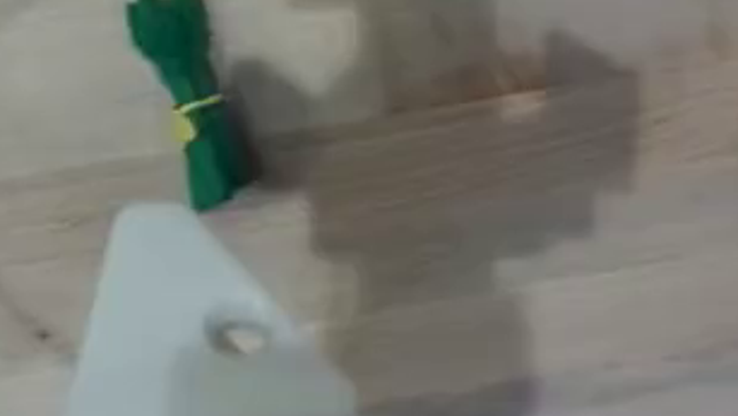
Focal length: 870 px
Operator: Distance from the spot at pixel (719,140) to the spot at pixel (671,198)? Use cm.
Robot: 3.6 cm
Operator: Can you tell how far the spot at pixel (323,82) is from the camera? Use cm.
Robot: 40.8 cm
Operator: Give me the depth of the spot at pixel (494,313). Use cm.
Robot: 42.1 cm
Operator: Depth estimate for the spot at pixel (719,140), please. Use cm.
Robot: 42.3 cm
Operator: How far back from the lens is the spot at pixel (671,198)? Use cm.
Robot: 42.4 cm
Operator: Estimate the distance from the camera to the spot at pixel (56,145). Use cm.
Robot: 40.1 cm
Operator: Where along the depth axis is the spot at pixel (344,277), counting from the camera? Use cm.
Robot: 41.4 cm
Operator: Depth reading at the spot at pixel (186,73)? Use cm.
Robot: 38.4 cm
